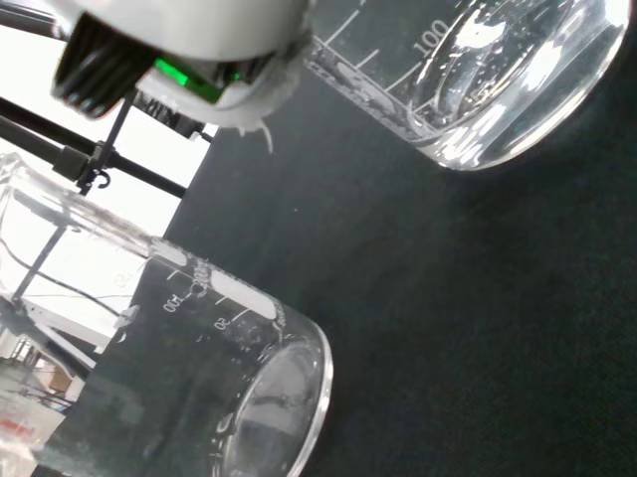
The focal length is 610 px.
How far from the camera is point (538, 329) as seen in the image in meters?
0.115

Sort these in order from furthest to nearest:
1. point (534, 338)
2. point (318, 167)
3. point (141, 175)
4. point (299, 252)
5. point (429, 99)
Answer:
point (141, 175)
point (318, 167)
point (299, 252)
point (429, 99)
point (534, 338)

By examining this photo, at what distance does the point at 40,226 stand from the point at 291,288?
0.340 ft

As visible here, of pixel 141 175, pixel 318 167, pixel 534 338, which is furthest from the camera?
pixel 141 175

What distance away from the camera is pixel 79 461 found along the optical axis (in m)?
0.139

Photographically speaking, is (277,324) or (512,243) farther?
(277,324)

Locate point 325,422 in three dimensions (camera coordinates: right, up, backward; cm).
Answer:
(0.1, -4.8, -15.8)

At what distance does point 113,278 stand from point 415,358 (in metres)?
0.072

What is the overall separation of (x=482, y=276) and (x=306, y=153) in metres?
0.170

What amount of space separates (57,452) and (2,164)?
6.6cm

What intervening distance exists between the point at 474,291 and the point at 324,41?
0.210 feet

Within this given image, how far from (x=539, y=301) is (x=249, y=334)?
0.240ft

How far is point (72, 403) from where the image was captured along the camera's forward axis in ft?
0.440

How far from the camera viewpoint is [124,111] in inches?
24.93

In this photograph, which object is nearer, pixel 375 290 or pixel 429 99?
pixel 429 99

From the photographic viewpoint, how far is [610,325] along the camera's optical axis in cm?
10.2

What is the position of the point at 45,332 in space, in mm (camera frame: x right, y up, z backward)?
(-59, -20, -131)

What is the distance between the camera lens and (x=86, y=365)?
13.5 cm

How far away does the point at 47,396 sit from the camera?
0.432ft

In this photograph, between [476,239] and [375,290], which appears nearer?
[476,239]

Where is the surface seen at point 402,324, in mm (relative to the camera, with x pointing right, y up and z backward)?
(20, -21, -152)

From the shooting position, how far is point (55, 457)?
0.451 feet

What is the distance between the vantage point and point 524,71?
13.4 centimetres
